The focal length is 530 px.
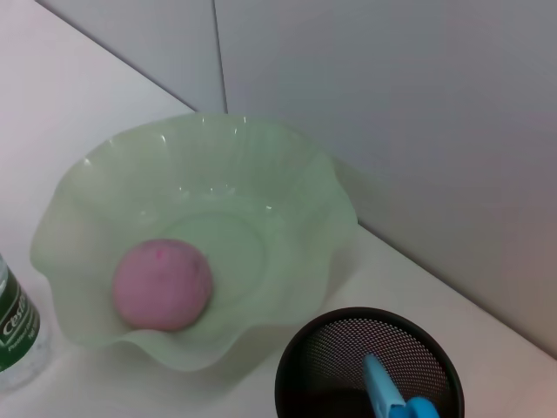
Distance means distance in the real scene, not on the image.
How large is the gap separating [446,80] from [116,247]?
258 millimetres

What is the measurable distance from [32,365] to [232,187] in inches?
7.66

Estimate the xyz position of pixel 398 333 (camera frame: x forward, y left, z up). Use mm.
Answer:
(260, -56, -60)

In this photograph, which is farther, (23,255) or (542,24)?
(23,255)

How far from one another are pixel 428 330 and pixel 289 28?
22.7 cm

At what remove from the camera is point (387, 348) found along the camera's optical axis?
268 millimetres

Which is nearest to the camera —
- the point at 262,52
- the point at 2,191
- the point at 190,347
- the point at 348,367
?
the point at 348,367

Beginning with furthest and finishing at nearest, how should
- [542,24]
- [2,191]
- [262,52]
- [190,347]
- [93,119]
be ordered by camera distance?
1. [93,119]
2. [2,191]
3. [262,52]
4. [190,347]
5. [542,24]

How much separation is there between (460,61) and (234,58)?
20.1 centimetres

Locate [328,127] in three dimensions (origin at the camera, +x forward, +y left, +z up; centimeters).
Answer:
(38.7, -3.2, 6.1)

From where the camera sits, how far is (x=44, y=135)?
1.645 feet

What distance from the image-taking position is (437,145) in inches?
12.65

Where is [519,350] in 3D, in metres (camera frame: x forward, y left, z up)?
(0.356, -0.157, -0.094)

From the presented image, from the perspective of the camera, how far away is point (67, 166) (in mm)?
474

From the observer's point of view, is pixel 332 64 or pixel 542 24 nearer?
pixel 542 24

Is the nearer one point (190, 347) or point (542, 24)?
point (542, 24)

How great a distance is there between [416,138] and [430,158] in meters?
0.015

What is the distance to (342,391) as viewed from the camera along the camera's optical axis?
32.9 centimetres

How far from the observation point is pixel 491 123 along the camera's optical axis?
285 mm

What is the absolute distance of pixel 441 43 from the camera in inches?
10.99

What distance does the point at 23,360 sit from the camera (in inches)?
12.90

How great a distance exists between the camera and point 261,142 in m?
0.422

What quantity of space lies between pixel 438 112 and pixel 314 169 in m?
0.116
